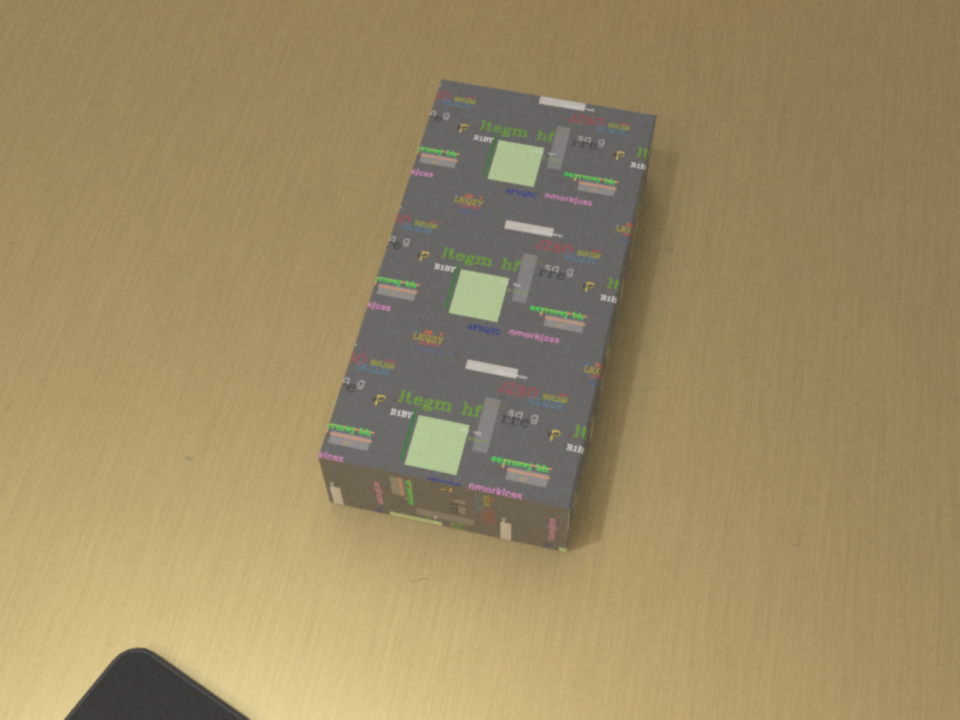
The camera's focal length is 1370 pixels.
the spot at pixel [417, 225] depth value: 20.4 in.
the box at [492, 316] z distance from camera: 19.6 in.
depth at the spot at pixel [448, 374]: 19.2 in.
